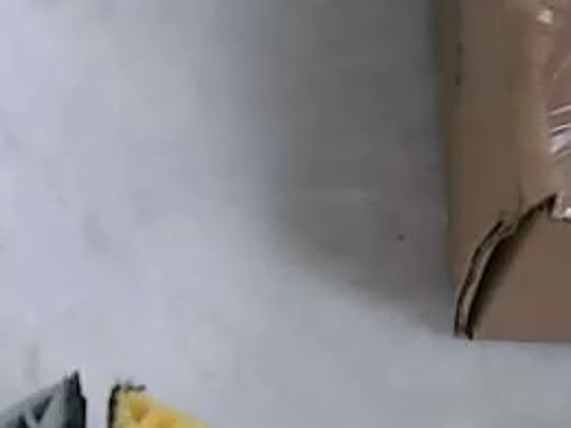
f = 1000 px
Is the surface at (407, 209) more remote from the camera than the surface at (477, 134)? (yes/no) yes
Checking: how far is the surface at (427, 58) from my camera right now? About 185 mm from the camera.
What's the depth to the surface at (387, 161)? The camera is 176 mm from the surface at (387, 161).
